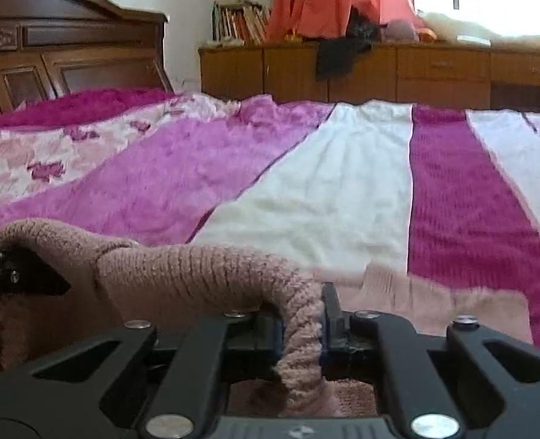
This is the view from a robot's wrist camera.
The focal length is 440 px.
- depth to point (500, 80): 215cm.
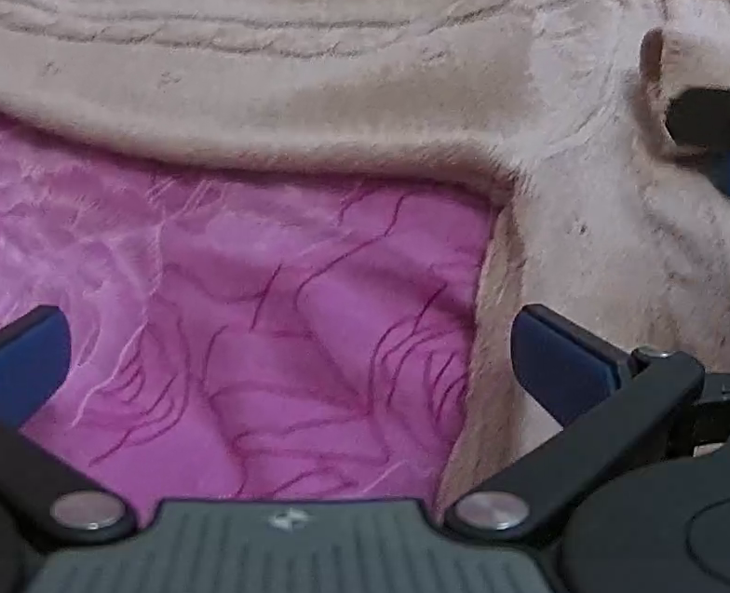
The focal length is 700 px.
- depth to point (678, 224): 21cm.
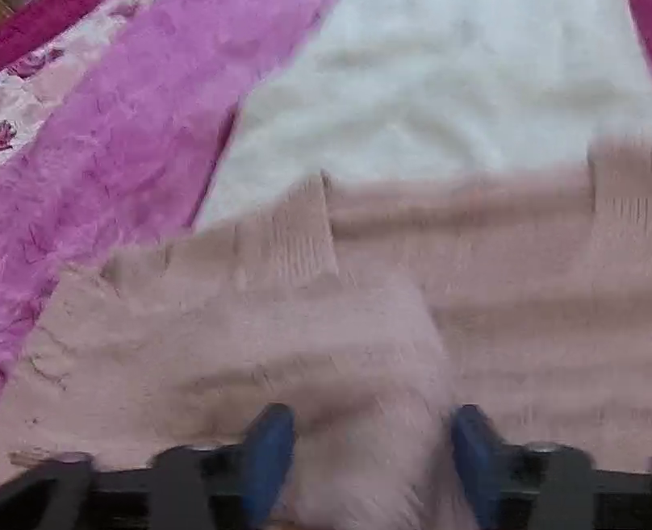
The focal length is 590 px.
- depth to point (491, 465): 9cm.
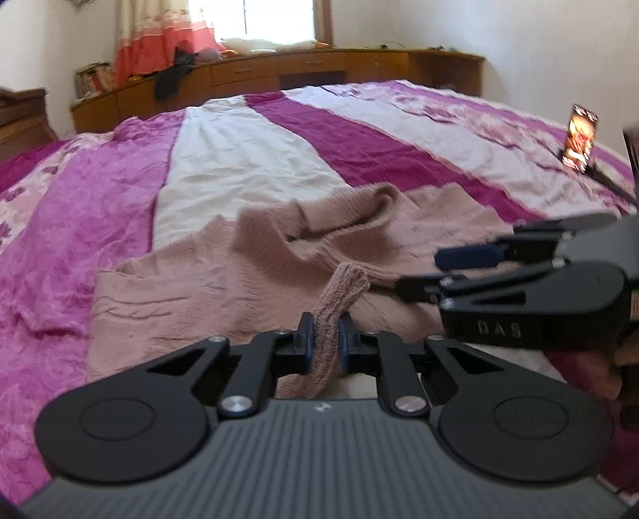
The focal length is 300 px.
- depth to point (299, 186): 43cm.
